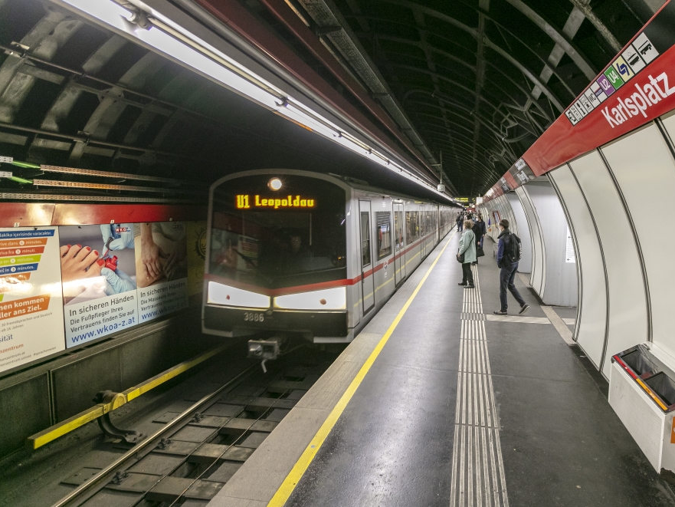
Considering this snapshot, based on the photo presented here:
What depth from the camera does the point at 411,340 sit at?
5850 millimetres

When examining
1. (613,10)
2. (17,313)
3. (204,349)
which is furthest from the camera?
(204,349)

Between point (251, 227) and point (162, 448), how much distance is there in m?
2.66

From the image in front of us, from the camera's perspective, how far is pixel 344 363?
4.99 metres

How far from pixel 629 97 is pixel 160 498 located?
4545 millimetres

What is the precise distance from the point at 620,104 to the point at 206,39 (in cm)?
243

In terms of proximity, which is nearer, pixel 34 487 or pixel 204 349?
pixel 34 487

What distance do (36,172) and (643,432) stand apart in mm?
5803

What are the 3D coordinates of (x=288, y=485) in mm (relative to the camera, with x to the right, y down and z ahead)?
(-324, 1542, 2853)

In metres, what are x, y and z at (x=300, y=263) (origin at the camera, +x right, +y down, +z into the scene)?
(-0.47, 0.13, 5.47)

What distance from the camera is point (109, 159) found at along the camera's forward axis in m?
5.85

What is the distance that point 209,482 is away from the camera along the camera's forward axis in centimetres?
384

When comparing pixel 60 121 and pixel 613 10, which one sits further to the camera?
pixel 60 121

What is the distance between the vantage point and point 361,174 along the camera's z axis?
12.3 m

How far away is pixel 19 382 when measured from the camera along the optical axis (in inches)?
168

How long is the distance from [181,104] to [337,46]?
2.42 m

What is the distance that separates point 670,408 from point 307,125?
3.57 m

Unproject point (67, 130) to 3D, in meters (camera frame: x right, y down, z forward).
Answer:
(-3.13, -1.43, 5.04)

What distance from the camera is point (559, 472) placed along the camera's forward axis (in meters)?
2.96

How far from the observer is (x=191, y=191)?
6.99m

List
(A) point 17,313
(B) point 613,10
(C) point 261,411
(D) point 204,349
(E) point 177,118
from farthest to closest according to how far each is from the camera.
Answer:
(D) point 204,349
(E) point 177,118
(C) point 261,411
(A) point 17,313
(B) point 613,10

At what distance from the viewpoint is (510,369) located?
480cm
